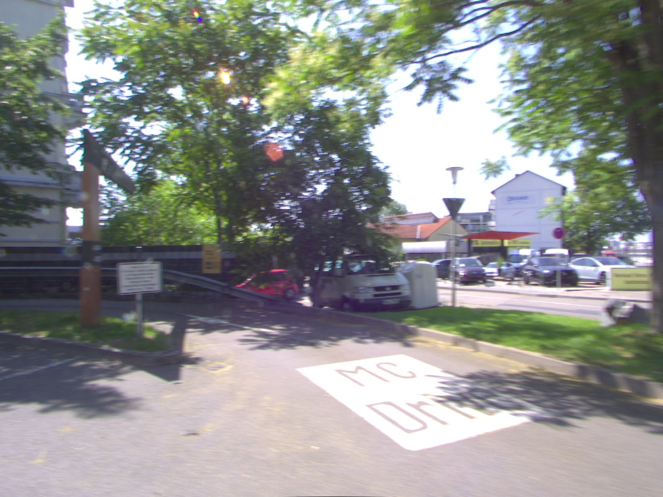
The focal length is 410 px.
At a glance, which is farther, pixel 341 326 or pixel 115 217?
pixel 115 217

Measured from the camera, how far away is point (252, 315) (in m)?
9.41

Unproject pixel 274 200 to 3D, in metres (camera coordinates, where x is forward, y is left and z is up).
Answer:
(10.49, 1.47, 1.19)

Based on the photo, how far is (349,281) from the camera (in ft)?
37.3

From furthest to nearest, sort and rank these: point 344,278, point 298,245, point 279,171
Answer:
point 344,278
point 298,245
point 279,171

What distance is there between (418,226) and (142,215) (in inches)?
2123

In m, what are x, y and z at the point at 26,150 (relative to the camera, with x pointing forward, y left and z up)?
(9.42, 6.99, 2.15)

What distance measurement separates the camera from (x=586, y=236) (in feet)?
232

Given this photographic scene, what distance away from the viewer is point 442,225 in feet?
201

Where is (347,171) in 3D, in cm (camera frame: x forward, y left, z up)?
(1124, -43, 204)

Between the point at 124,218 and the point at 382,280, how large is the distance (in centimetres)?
1123

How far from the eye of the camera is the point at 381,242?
10.7 m

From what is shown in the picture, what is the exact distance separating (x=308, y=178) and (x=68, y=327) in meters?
6.03

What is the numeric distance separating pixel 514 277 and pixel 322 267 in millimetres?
26905

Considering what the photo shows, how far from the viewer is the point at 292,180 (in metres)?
9.53

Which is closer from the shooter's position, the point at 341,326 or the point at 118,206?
the point at 341,326

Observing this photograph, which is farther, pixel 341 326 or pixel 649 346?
pixel 341 326

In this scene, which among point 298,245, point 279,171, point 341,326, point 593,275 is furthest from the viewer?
point 593,275

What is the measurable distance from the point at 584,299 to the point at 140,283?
61.2 ft

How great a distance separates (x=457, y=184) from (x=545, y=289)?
12.0m

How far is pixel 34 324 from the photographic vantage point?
703 centimetres

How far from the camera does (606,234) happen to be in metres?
59.1

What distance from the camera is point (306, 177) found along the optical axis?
9.93 m
